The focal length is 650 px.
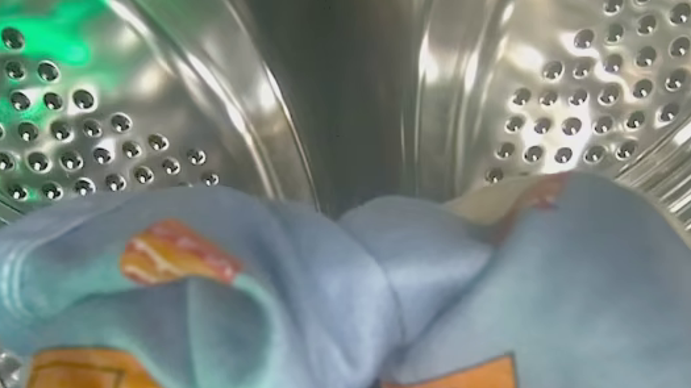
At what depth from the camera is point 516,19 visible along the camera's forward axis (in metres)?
0.295

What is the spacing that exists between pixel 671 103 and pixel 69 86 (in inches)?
11.35

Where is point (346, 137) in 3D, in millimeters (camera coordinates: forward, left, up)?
(315, 0, 28)

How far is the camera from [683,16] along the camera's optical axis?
0.303 m

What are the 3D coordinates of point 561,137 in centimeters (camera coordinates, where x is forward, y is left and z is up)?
(33.4, -10.8, 2.9)

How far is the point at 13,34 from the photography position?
28.4 cm

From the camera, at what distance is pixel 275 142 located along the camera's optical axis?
31.7cm

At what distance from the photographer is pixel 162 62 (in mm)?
297

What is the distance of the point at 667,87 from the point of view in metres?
0.321

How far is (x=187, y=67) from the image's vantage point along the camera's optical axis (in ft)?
0.978

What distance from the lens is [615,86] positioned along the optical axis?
1.052 feet

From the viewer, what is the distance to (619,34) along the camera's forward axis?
0.306m

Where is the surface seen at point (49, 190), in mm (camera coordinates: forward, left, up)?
(313, 145, 2)
